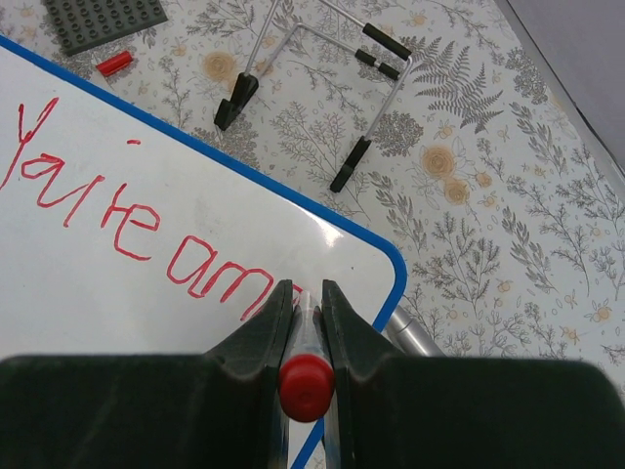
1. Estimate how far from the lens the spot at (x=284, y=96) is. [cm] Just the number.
46.0
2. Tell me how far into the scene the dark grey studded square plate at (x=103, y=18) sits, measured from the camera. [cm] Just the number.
46.0
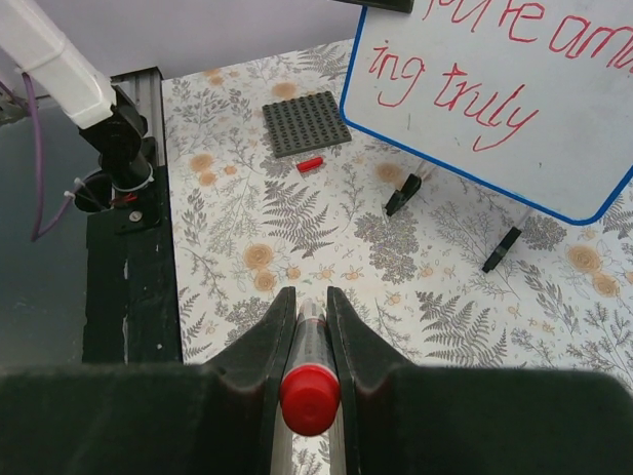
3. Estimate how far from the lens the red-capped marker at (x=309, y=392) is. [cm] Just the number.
6.9
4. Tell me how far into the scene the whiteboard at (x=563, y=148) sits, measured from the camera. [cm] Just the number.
38.1
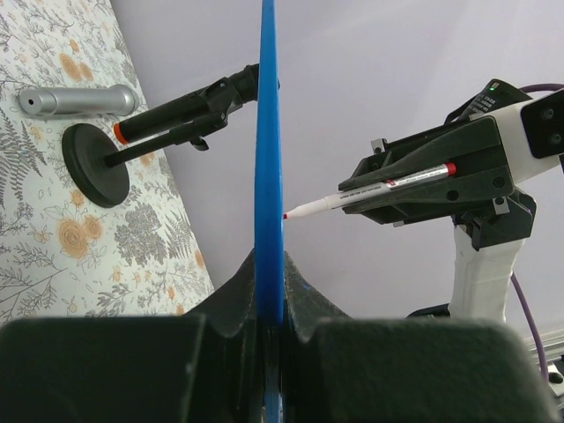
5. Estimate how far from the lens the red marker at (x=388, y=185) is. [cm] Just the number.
24.2
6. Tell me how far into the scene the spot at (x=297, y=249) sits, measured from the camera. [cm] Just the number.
79.9
